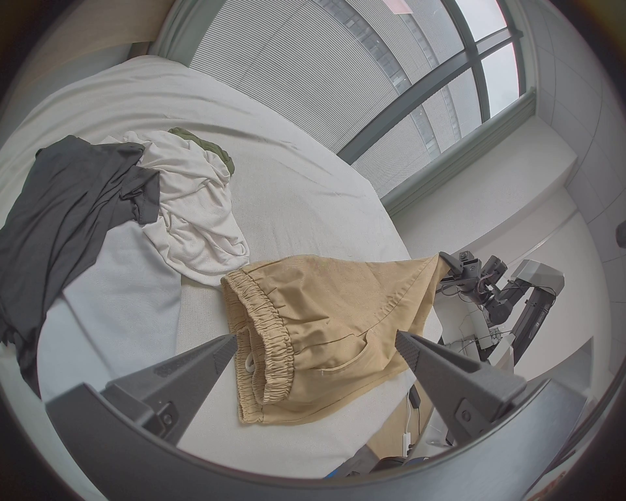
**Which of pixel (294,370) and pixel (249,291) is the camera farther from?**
Pixel (249,291), by depth.

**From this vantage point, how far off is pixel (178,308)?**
Pixel (178,308) sits about 6.5 inches away.

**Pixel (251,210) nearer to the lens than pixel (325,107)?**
yes

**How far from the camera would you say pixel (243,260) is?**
Somewhere near 10.0 inches.

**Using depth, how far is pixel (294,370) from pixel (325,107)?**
~58.0 inches

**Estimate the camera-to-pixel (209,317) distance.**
It's 7.4 inches away.

